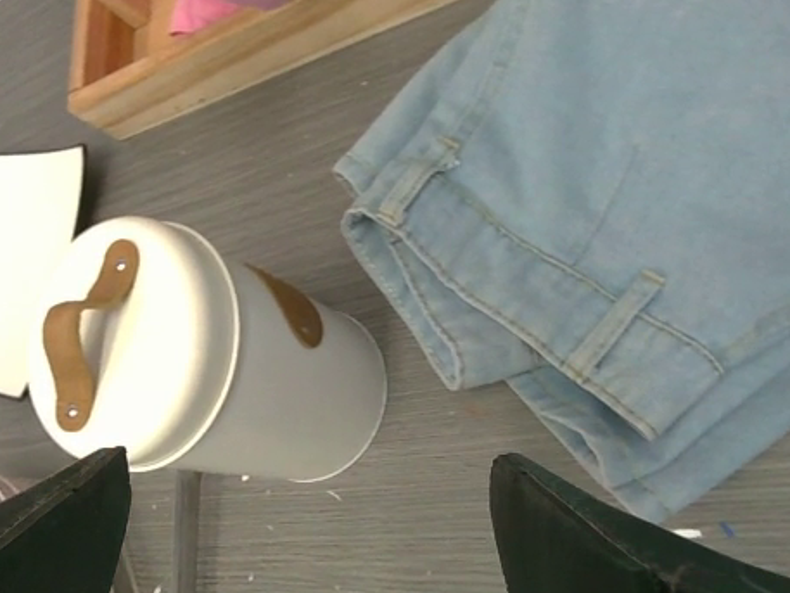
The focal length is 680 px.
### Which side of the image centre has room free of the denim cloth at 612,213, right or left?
left

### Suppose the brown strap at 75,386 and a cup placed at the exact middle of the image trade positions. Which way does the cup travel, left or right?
left

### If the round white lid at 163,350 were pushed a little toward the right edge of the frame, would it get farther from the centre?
no

